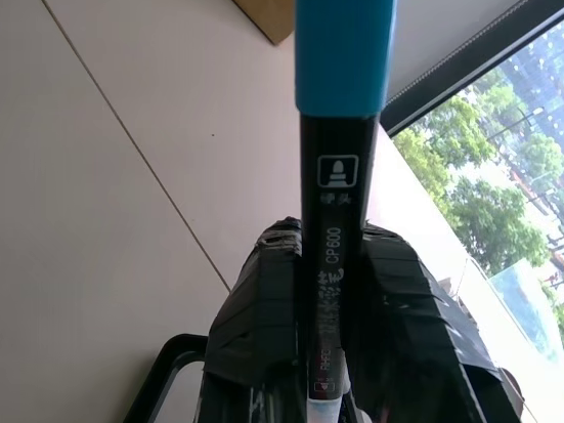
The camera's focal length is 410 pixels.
am i right that point (113, 411) is further from camera than point (126, 65)
(Y/N)

N

camera to point (164, 277) distance pls

22.1 cm.

Which is the closer of the two, point (183, 277) or point (304, 32)?

The nearer one is point (304, 32).

Determine whether point (217, 241) is located at a distance greater than 10 cm from the camera. (Y/N)

Y

Distance, point (16, 8) to point (304, 32)?

approx 27.2 cm

